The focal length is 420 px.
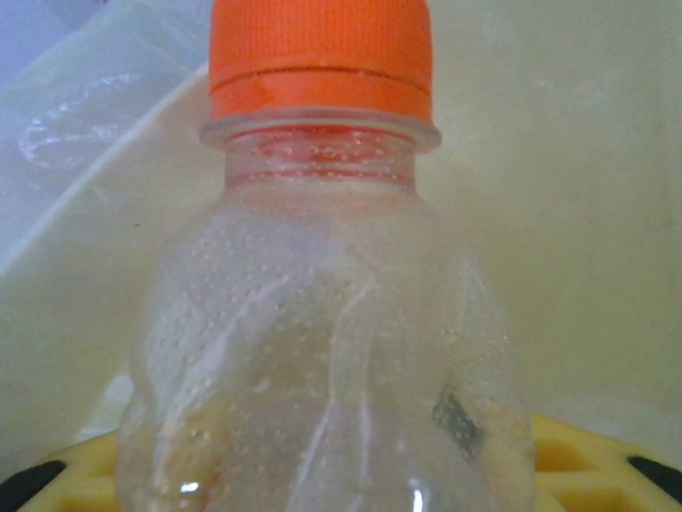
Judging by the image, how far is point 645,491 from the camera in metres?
0.055

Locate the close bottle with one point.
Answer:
(319, 351)

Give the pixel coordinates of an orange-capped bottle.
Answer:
(319, 321)

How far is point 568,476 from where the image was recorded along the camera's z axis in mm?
58

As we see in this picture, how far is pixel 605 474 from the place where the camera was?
0.191 feet

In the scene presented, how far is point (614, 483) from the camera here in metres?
0.056
